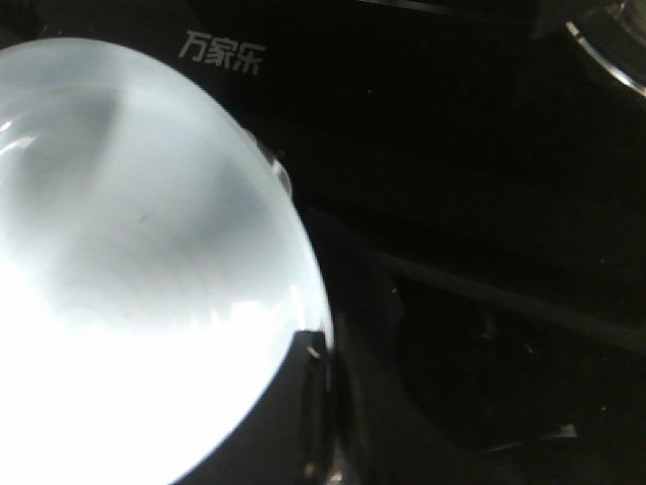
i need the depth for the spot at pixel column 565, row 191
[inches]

7.7 inches

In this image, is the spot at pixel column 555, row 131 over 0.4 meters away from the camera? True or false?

false

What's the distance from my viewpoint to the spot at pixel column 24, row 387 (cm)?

15.0 centimeters

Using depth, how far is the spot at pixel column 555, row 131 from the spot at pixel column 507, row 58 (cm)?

3.8 centimeters

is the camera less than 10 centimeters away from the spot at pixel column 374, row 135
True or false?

false

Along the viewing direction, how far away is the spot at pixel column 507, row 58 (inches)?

8.3 inches

